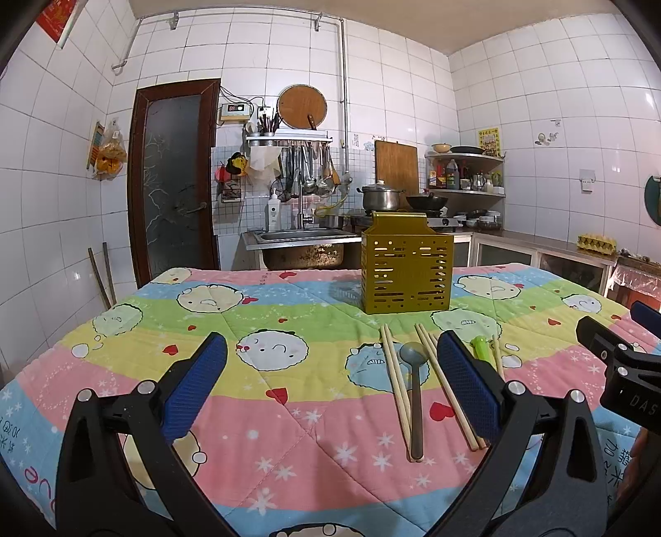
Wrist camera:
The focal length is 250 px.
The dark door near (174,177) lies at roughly 1.39 m from the camera.
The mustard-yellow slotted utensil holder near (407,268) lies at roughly 0.40 m from the camera.
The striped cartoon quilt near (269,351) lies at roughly 0.30 m from the camera.
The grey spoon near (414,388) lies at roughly 0.22 m from the camera.
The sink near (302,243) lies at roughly 1.18 m from the camera.
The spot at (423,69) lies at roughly 1.87 m from the camera.
